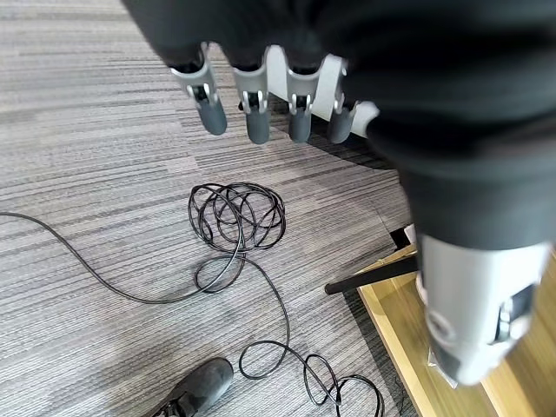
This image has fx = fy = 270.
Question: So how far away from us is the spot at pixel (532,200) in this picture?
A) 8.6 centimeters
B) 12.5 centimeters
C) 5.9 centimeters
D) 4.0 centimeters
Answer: C

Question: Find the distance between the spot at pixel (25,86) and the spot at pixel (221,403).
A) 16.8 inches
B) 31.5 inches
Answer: B

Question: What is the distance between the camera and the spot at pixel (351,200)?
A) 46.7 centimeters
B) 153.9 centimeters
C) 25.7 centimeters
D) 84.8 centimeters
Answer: D

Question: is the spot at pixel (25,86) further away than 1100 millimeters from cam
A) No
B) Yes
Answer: A

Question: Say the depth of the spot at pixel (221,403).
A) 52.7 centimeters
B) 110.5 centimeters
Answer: A

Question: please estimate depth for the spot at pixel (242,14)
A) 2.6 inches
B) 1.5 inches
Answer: A

